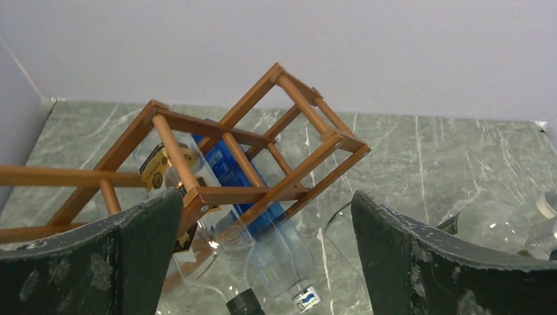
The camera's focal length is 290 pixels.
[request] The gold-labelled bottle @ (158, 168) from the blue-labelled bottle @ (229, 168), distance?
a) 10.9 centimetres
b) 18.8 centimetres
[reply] a
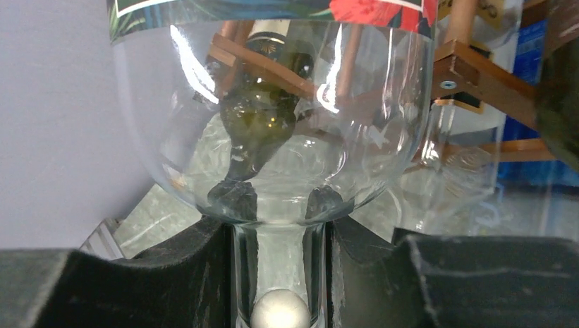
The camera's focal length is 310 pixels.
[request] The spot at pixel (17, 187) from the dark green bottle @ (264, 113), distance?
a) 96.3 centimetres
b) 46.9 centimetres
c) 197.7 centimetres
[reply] b
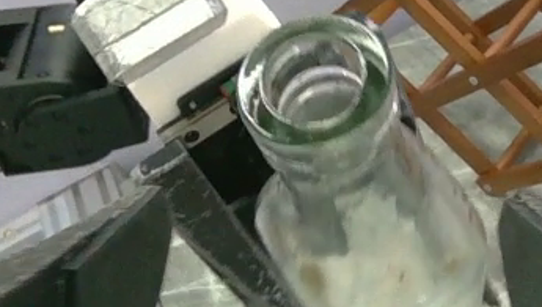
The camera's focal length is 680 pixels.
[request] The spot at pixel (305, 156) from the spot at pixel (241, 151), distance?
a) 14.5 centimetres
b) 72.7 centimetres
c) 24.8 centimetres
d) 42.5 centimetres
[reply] a
